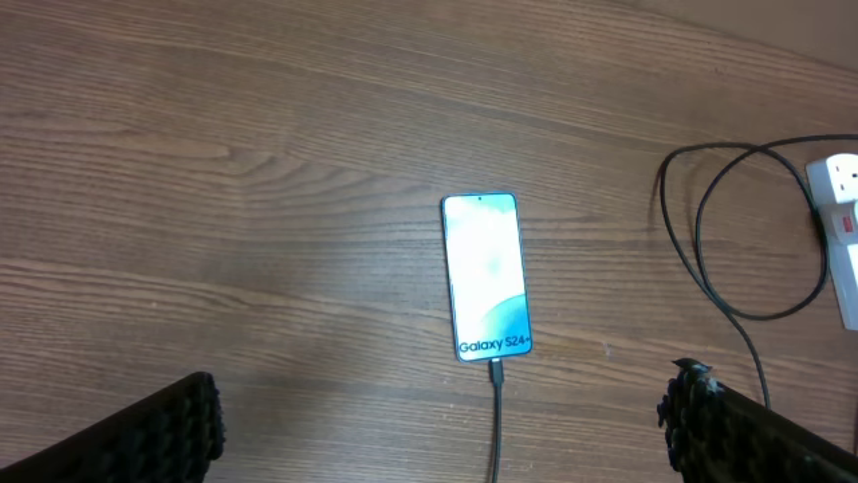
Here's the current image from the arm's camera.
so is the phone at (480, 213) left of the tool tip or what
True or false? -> False
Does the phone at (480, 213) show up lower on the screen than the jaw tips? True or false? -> False
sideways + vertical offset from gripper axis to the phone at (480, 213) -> Right 4.9 centimeters; down 8.9 centimeters
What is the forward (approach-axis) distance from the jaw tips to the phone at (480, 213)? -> Approx. 32.0 centimeters
